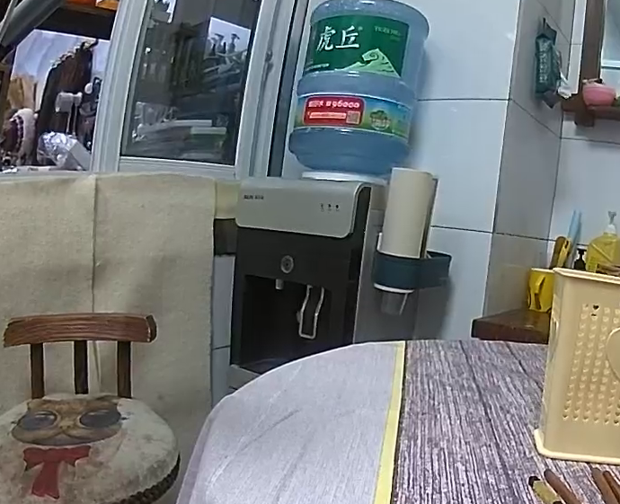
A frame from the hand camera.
In this image, the depth of point (93, 385) is roughly 873 mm.
The segment joining point (334, 353) and point (358, 126) has a length of 546 mm.
Point (334, 353) lies at roughly 715 mm from the camera.
From where the picture was taken, point (414, 316) is about 1242 mm away.
Along the camera's viewing axis, point (358, 126) is 1096 mm out.
